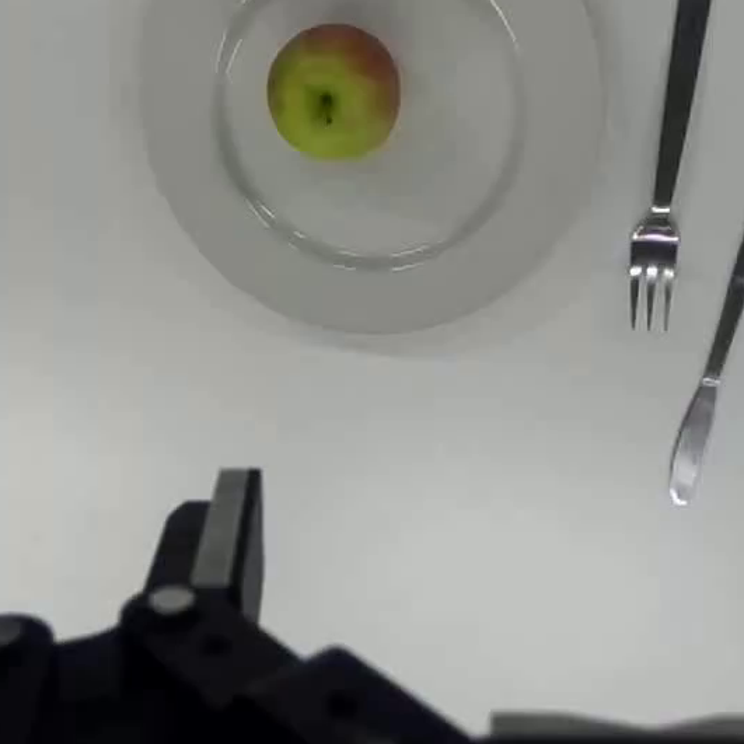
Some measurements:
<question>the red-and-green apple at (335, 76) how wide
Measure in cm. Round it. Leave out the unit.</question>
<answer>7</answer>
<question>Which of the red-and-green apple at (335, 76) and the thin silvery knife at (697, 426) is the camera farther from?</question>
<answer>thin silvery knife</answer>
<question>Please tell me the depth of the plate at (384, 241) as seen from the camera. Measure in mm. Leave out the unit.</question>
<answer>569</answer>
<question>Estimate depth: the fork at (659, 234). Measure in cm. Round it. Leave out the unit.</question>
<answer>54</answer>
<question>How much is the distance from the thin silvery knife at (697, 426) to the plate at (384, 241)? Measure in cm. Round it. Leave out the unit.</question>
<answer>22</answer>
